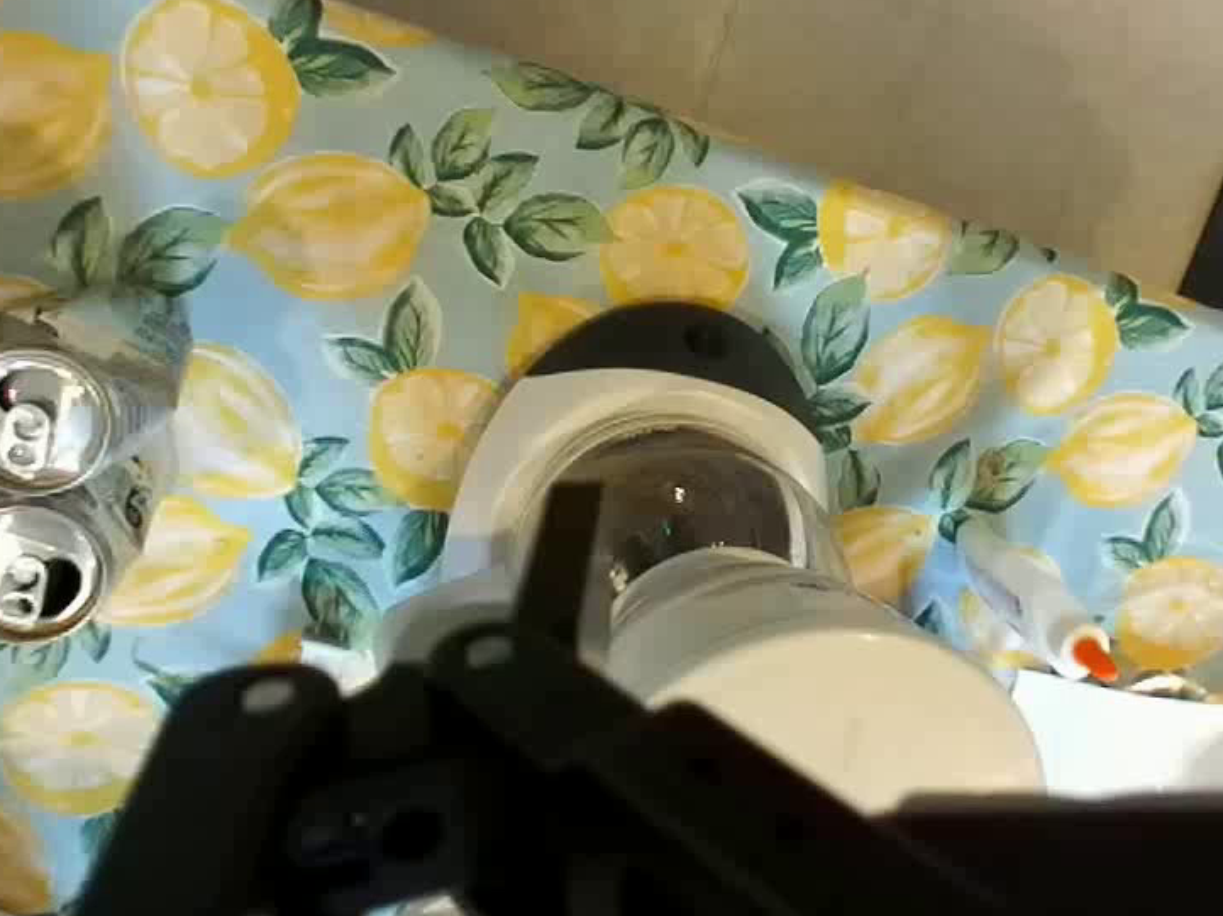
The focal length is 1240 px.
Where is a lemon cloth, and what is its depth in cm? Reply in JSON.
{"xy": [192, 131], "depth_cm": 57.3}
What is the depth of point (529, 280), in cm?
62.4
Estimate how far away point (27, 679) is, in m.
0.62
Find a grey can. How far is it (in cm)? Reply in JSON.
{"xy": [41, 549], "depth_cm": 45.5}
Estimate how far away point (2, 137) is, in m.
0.56
